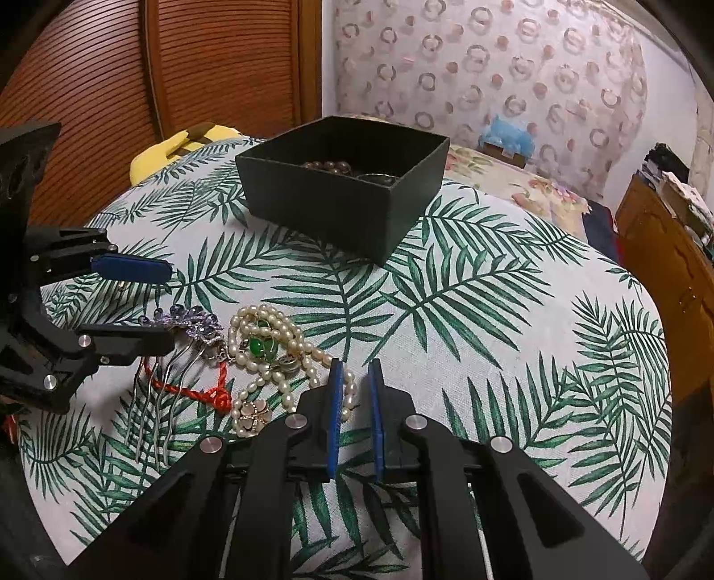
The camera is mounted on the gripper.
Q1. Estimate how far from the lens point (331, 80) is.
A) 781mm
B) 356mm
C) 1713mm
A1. C)

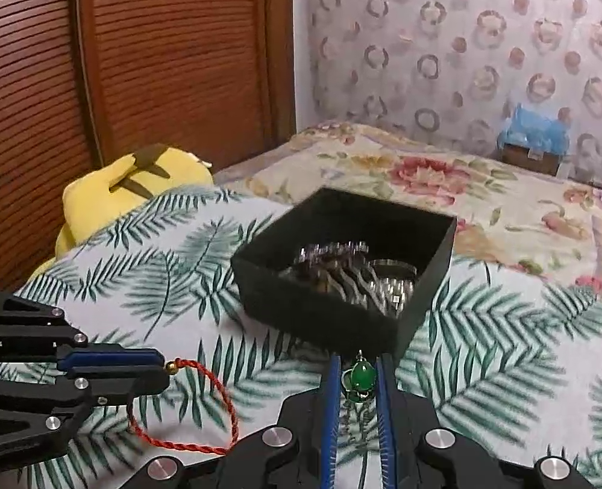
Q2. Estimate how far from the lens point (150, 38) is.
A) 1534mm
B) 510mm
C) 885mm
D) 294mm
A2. C)

